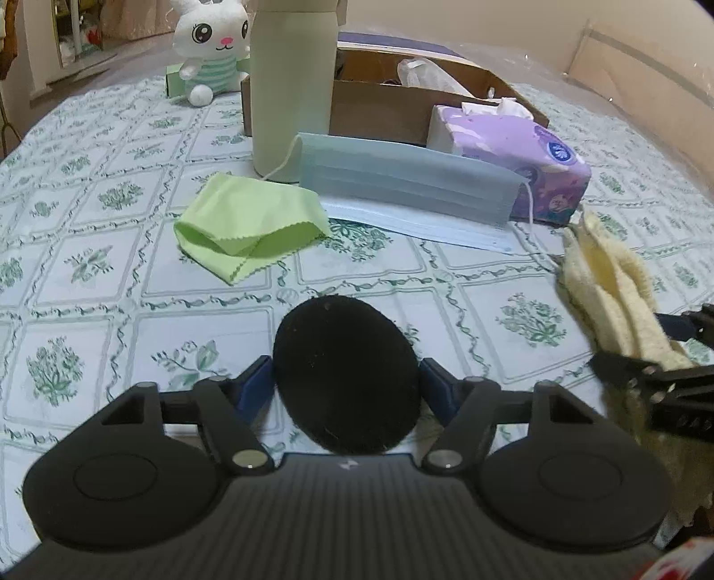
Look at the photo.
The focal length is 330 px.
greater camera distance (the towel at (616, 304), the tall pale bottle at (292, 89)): the tall pale bottle
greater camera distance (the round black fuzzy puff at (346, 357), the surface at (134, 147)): the surface at (134, 147)
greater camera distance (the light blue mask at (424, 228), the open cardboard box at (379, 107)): the open cardboard box
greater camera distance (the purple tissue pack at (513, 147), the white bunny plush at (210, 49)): the white bunny plush
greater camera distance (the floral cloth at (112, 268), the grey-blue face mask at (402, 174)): the grey-blue face mask
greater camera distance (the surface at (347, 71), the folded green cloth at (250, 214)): the surface at (347, 71)
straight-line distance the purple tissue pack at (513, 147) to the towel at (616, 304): 14 cm
